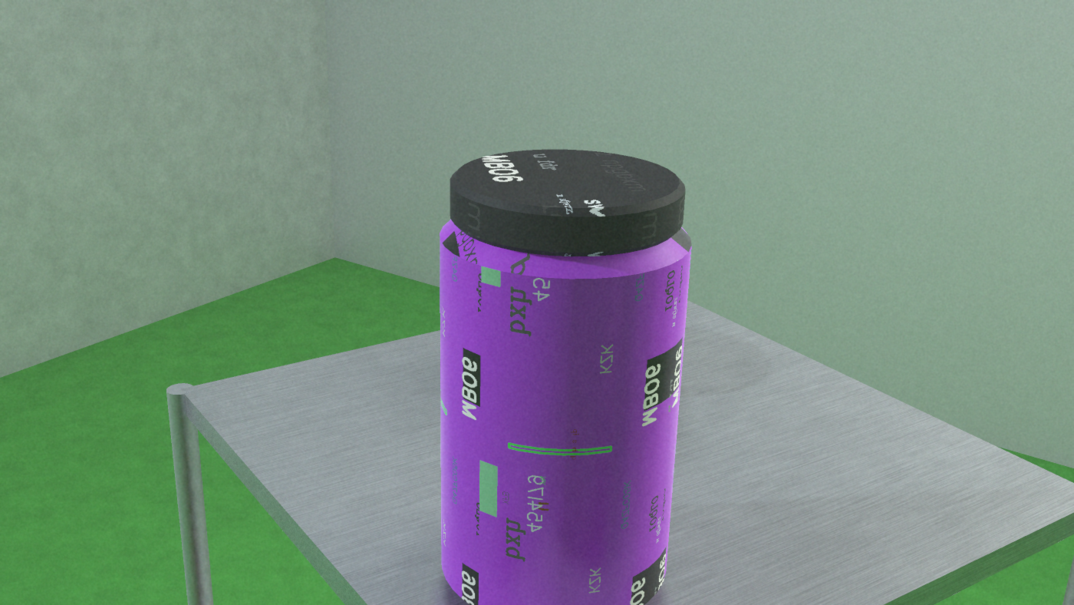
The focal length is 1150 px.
Find the depth of the jar at x=560, y=376.
(A) 0.35 meters
(B) 0.12 meters
(C) 0.21 meters
(D) 0.07 meters
A
Compute the depth of the surface at x=238, y=497 in camera coordinates.
(A) 2.76 meters
(B) 1.64 meters
A
What's the z-distance of the surface at x=151, y=402 from the camera?
(A) 6.19 meters
(B) 11.93 meters
(C) 3.21 meters
C
